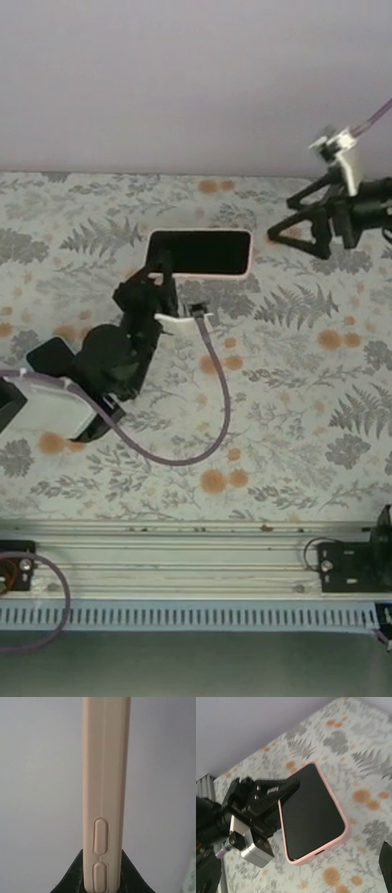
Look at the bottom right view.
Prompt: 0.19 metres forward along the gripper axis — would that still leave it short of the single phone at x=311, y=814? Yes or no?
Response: No.

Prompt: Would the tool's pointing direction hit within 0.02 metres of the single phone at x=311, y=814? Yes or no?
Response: No.

